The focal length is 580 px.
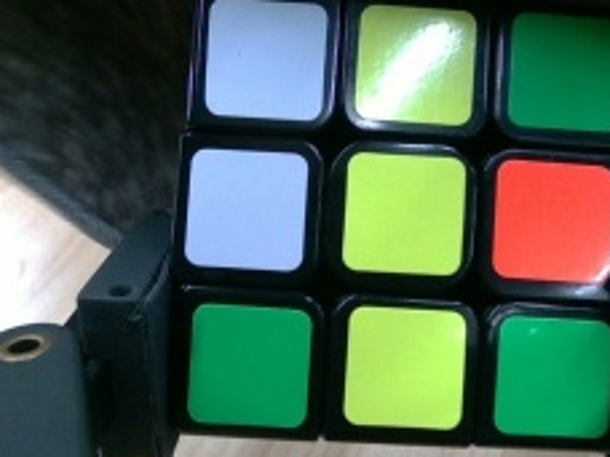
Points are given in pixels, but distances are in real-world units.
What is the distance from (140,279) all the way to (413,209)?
3.9 cm

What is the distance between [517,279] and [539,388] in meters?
0.016

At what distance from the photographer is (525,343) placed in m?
0.081

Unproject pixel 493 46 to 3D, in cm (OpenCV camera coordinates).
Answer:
(2.7, -2.6, 8.1)

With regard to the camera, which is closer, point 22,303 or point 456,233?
point 456,233

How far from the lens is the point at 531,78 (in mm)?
81

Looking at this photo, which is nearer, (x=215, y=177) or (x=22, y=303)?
(x=215, y=177)

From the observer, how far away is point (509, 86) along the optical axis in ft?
0.266

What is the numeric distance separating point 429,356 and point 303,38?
0.048m

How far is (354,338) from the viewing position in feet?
0.270

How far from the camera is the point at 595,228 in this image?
0.269ft

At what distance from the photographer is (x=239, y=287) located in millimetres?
84

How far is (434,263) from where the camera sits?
3.22 inches

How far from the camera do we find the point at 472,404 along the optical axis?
8.2 cm

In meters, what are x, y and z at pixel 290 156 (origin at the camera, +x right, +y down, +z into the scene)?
(-0.002, -0.010, 0.083)

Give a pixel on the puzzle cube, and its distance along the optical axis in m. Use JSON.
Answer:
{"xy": [405, 217], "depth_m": 0.082}

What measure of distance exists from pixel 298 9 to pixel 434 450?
142 millimetres
